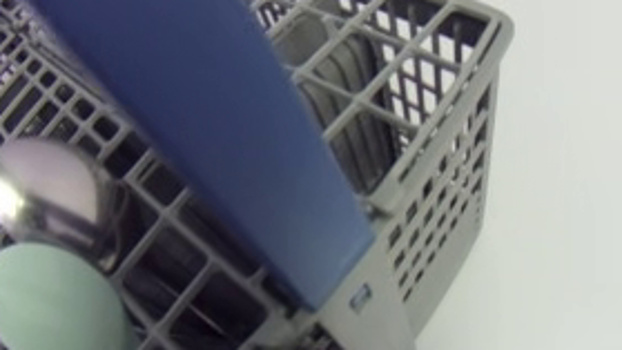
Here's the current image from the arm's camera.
Tell me which of the spot at x=560, y=183 and the spot at x=580, y=319 sits nearer to the lens. Reply in plain English.
Depth-wise, of the spot at x=560, y=183 and the spot at x=580, y=319, the nearer is the spot at x=580, y=319.
How far is the spot at x=600, y=81 from where the picture was taken, in centimeters? Reply in plain English.
The estimated depth of the spot at x=600, y=81 from the camera is 23.2 centimeters.
what depth is the spot at x=562, y=105 at
(Unit: centimeters) Reply in plain English.
The distance from the camera to the spot at x=562, y=105 comes out to 23.1 centimeters.
How far is the spot at x=562, y=210 from me, looking through this camera, in centimeters? Reply in plain English.
By my estimate, the spot at x=562, y=210 is 20.4 centimeters from the camera.
is the spot at x=618, y=208 closer than 11 centimeters to the camera
(yes/no)
no
How far does the spot at x=500, y=212 lie from the point of view of this shot, in centimeters? Reply in plain English.
The distance from the camera to the spot at x=500, y=212 is 21.1 centimeters.
